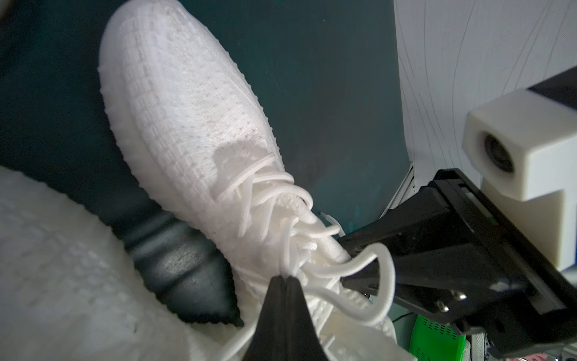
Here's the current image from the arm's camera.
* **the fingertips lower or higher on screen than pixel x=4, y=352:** Higher.
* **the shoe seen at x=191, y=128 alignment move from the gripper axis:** 4 cm left and 6 cm up.
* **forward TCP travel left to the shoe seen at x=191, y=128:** 3 cm.
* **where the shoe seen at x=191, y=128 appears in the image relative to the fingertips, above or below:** Above.
